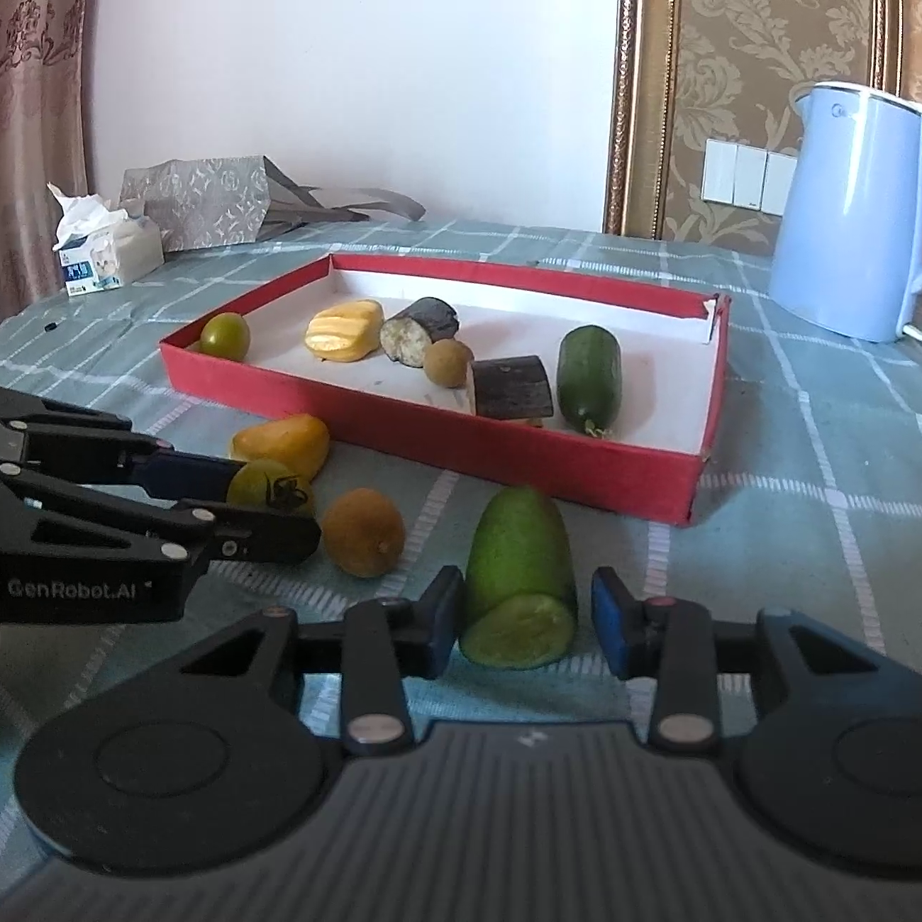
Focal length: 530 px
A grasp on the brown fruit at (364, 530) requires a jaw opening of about 3.1 cm.
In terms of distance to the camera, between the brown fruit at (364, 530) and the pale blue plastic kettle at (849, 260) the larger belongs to the pale blue plastic kettle.
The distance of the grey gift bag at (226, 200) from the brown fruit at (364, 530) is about 61.5 cm.
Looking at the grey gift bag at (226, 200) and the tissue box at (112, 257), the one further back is the grey gift bag.
